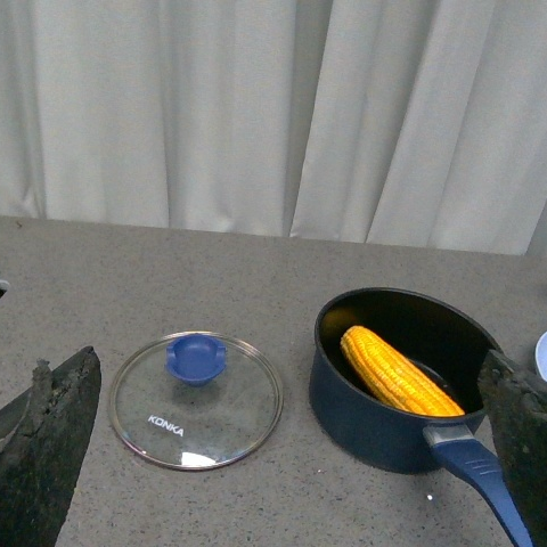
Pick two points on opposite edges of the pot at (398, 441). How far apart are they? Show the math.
True size ≈ 15.3 cm
Opposite edges: (401, 472), (481, 327)
Apparent size = √((481 − 401)² + (472 − 327)²) = 166 px
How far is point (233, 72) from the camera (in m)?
0.61
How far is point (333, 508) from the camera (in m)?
0.36
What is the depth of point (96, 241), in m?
0.69
